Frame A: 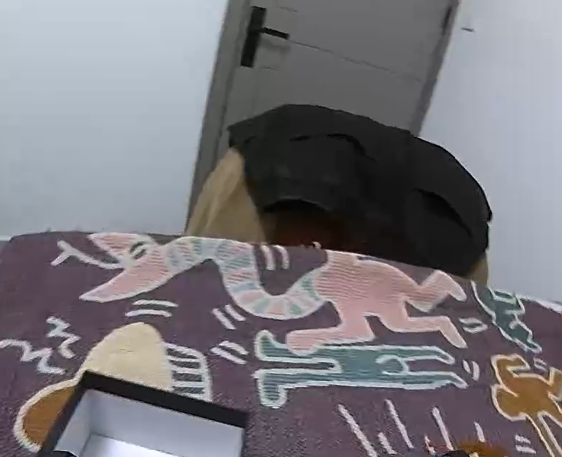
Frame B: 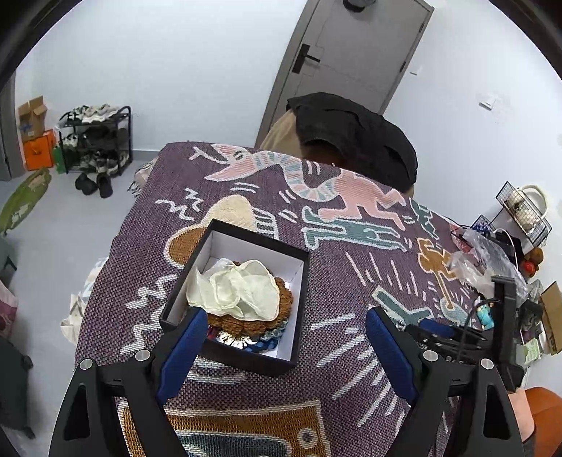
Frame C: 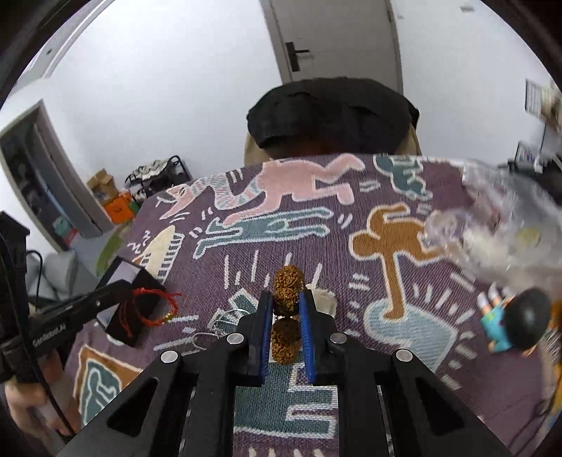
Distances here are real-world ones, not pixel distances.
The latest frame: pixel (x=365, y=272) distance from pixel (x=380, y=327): 7.4 cm
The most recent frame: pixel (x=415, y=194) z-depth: 32.6 cm
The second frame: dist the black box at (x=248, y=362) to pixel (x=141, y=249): 16.9 cm
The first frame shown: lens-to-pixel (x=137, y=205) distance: 173.4 cm
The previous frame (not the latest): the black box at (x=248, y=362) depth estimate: 15.0 cm
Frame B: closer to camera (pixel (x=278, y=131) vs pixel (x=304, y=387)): pixel (x=304, y=387)
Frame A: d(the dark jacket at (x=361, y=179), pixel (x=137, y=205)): 122.2 cm
